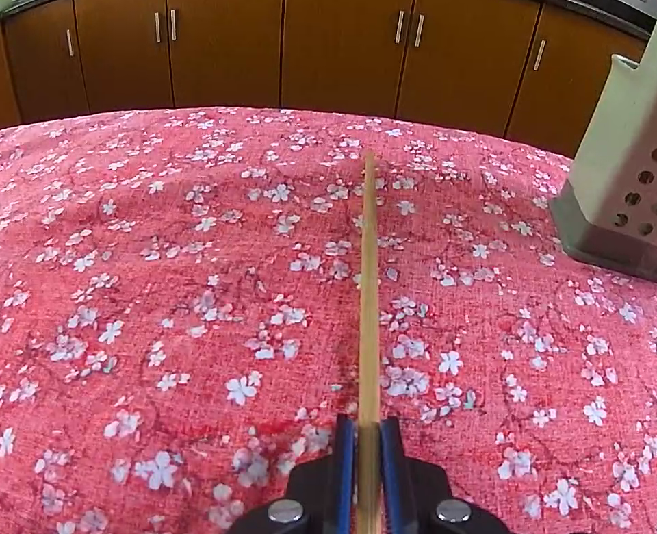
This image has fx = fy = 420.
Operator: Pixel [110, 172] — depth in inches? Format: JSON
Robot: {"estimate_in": 9.2}
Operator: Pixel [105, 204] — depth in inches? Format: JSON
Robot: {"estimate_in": 8.2}
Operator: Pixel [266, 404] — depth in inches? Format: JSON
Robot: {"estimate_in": 5.1}
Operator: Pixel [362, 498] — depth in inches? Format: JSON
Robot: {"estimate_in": 3.7}
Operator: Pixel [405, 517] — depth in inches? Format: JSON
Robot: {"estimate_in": 2.6}
